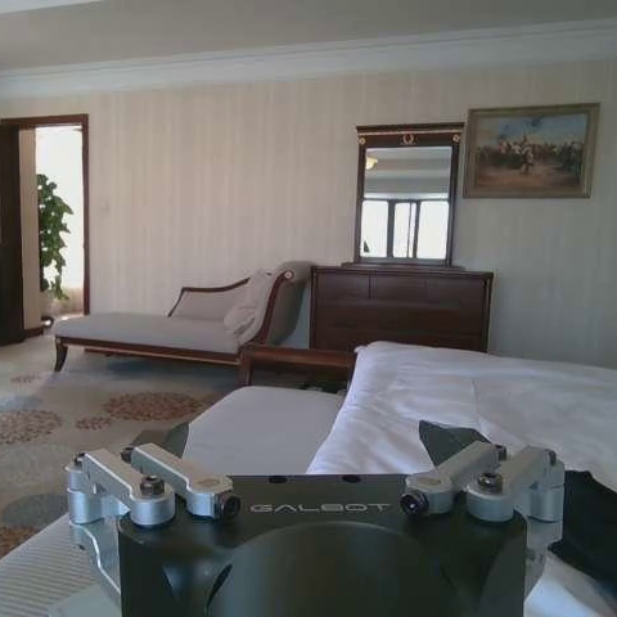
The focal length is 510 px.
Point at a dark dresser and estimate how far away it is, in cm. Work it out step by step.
Location: (400, 306)
Opposite edges: (310, 307), (489, 307)
Apparent size = 489 - 310 = 179 px
Real size ≈ 113.8 cm
Depth = focal length · real size / apparent size = 510 · 113.8 / 179 = 324.2 cm
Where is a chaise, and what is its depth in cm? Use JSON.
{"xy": [172, 328], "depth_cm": 368.1}
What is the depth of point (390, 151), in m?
3.627
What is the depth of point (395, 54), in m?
3.585
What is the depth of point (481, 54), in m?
3.430
